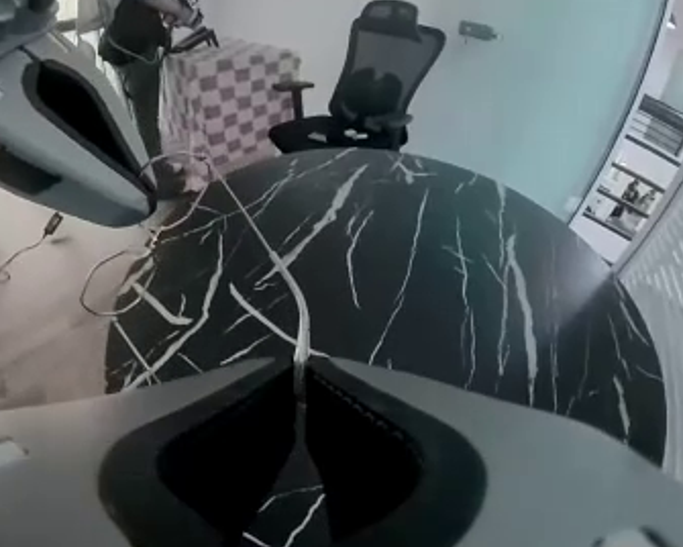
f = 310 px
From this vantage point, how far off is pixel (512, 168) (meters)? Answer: It's 1.554 meters away.
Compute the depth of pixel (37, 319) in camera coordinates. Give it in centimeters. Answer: It's 97.2 centimeters away.
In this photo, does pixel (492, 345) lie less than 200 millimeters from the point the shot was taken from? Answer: No.
